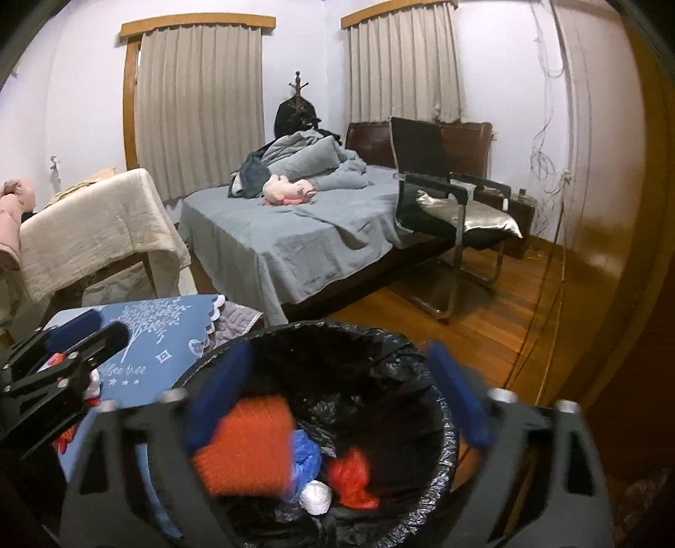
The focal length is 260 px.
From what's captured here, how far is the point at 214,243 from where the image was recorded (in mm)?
1322

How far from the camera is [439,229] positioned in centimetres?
106.7

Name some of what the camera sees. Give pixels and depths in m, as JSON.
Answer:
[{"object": "red bag", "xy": [350, 476], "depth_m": 0.267}, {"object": "white wad", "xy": [315, 498], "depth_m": 0.264}]

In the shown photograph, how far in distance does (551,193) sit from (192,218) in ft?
9.354

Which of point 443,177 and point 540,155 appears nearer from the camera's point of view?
point 443,177

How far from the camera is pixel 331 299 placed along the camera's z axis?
1.186 metres

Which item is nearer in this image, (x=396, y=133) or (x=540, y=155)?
(x=396, y=133)

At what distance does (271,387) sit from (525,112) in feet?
8.207

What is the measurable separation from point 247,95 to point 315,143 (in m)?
1.619

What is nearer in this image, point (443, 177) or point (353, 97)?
point (443, 177)

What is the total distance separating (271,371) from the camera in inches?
14.41

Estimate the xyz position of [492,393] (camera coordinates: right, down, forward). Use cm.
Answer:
(5.4, 4.1, 7.2)

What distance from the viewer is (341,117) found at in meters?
2.872

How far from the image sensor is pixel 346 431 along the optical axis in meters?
0.339

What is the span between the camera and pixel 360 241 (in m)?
1.156

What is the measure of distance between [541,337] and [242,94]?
3.361m

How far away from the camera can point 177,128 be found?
192.6 centimetres

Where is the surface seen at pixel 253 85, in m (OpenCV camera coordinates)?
(-0.973, -2.181, 2.243)
